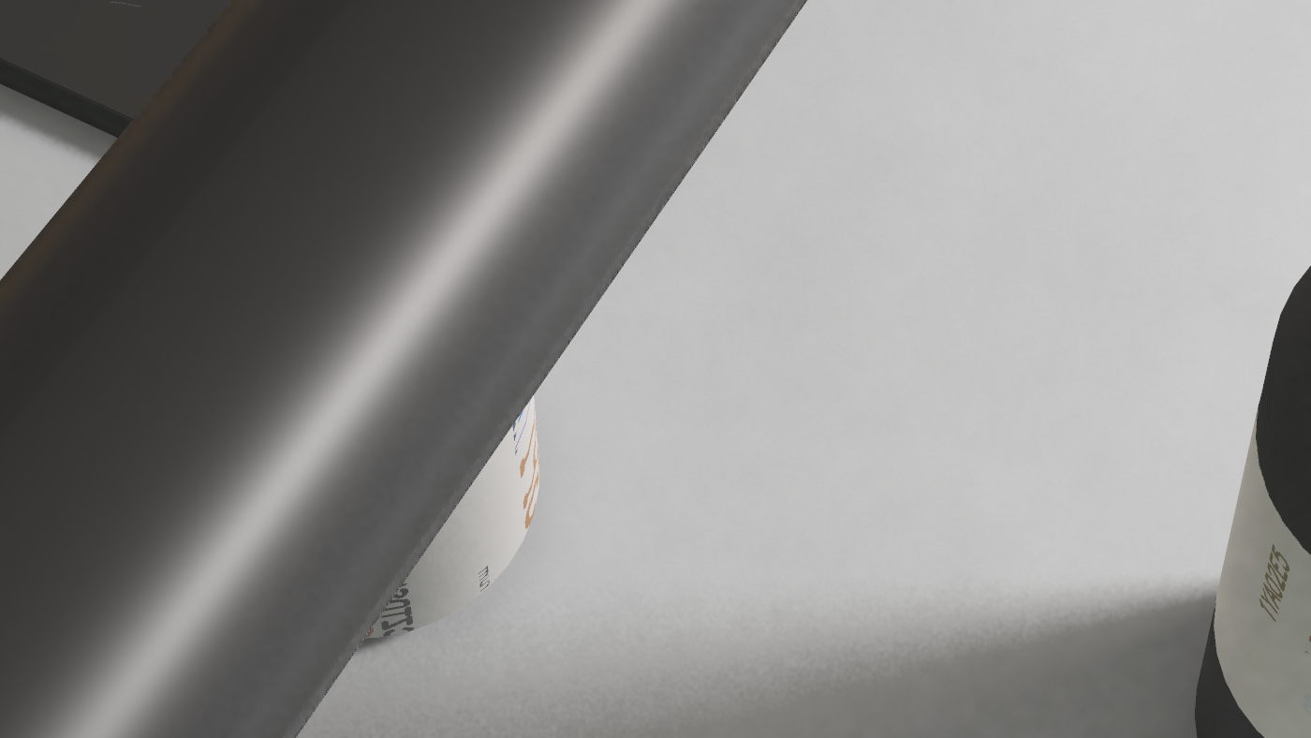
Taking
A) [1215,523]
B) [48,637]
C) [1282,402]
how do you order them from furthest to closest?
[1215,523]
[1282,402]
[48,637]

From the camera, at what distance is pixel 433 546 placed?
0.844m

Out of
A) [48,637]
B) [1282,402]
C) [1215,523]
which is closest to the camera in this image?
[48,637]

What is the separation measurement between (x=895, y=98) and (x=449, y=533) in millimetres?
142

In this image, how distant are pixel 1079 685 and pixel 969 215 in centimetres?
9.8

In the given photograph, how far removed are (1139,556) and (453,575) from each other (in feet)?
0.417

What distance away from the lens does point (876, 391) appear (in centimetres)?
89.8

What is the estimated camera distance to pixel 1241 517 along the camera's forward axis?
0.788 metres

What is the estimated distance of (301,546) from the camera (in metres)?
0.388

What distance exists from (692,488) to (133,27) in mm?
144

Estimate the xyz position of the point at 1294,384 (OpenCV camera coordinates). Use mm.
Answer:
(98, 2, 736)

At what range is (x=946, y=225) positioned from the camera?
2.997ft

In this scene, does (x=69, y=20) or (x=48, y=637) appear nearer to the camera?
(x=48, y=637)

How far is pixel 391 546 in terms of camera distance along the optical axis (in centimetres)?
40.1

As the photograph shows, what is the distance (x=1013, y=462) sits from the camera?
891mm

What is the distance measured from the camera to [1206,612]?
2.876 feet

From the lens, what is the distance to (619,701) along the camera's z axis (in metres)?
0.870

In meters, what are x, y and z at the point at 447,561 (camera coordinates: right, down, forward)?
(-0.037, 0.034, 0.852)

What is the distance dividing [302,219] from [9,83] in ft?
1.760

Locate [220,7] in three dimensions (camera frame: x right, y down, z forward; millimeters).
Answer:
(-84, -70, 928)

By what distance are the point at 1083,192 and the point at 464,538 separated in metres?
0.148
